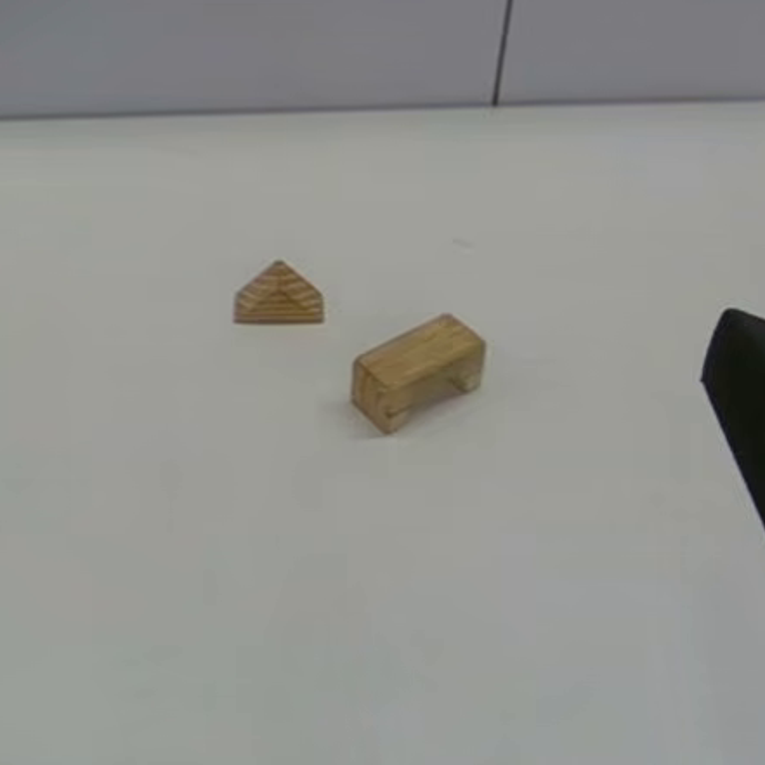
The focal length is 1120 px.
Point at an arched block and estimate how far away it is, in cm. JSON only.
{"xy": [417, 373], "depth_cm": 52.6}
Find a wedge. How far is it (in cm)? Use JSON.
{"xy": [280, 294], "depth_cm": 59.8}
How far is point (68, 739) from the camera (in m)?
0.427
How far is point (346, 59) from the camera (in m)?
0.732
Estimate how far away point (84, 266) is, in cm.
64.0
